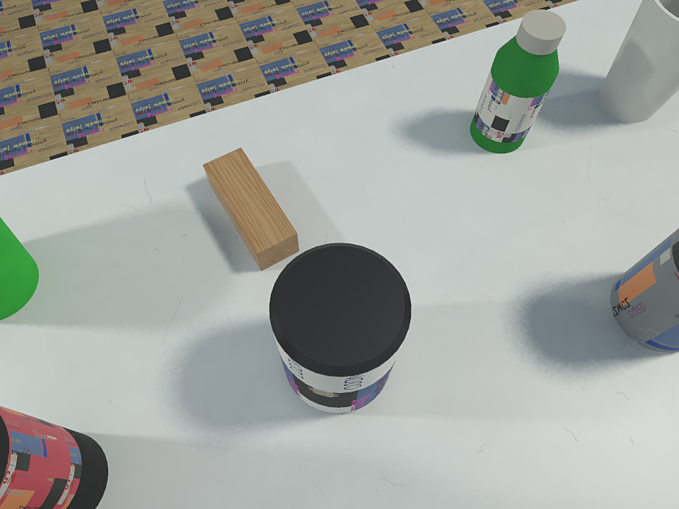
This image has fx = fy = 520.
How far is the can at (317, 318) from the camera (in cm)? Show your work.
Actual size ≈ 7.0 cm
Opposite edges: (270, 298), (398, 352)
Size in pixels = √((398 - 270)² + (352 - 298)²) = 139 px
Depth = focal length × actual size / size in pixels = 520 × 7.0 / 139 = 26.2 cm
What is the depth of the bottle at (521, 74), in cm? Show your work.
Actual size ≈ 11.6 cm
Opposite edges: (484, 148), (553, 12)
Size in pixels = √((553 - 484)² + (148 - 12)²) = 153 px
Depth = focal length × actual size / size in pixels = 520 × 11.6 / 153 = 39.4 cm
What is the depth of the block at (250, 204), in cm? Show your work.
Actual size ≈ 9.5 cm
Opposite edges: (221, 156), (283, 259)
Size in pixels = √((283 - 221)² + (259 - 156)²) = 120 px
Depth = focal length × actual size / size in pixels = 520 × 9.5 / 120 = 41.2 cm
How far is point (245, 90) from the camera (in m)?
1.65
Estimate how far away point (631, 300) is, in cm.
35.8
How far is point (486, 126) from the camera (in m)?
0.43
